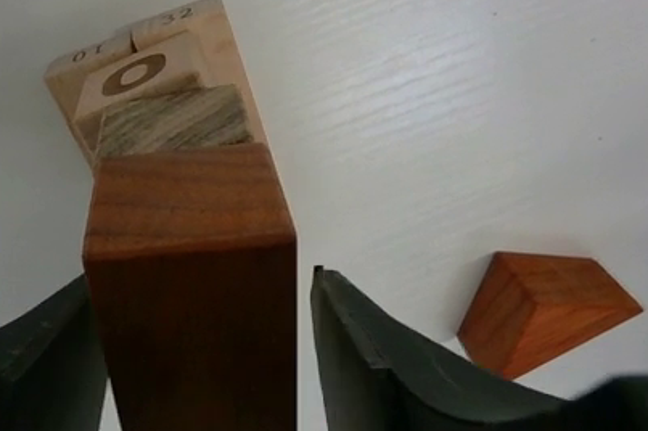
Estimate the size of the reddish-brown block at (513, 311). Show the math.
True span ≈ 5.6 cm
Opposite edges: (460, 339), (600, 266)
Span in the image = sqrt((600 - 460)^2 + (339 - 266)^2) = 158 px
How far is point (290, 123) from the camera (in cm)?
19.1
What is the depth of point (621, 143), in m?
0.208
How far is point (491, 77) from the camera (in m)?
0.190
